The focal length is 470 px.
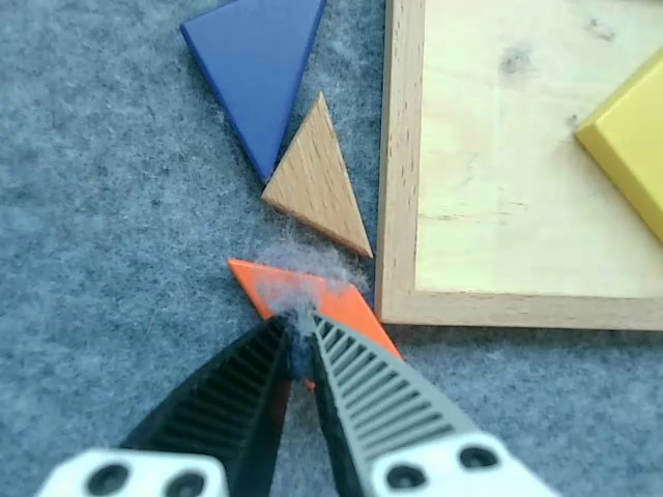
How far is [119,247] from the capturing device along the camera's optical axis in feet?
0.413

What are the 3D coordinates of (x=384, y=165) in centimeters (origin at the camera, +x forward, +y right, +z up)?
(13.0, 1.5, 2.4)

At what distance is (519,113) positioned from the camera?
5.57 inches

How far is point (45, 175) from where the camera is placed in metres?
0.125

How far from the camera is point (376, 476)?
2.74 inches

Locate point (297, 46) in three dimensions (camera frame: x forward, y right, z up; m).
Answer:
(0.127, -0.009, 0.056)

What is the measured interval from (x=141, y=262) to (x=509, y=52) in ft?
0.405

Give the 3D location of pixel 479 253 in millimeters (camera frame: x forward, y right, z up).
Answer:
(137, 43, -1)

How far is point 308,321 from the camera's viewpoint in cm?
12.1

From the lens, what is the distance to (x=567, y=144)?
0.468 ft

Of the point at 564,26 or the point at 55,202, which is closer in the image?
the point at 55,202

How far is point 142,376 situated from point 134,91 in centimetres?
7.7

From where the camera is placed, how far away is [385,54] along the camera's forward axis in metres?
0.133

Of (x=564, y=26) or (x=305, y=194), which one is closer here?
(x=305, y=194)

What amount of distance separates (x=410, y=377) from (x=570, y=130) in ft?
0.320

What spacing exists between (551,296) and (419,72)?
0.073m

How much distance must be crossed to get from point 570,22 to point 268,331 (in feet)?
0.430

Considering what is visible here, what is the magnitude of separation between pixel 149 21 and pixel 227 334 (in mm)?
90

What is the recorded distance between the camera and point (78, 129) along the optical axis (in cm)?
12.6

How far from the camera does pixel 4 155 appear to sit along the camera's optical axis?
0.124 meters
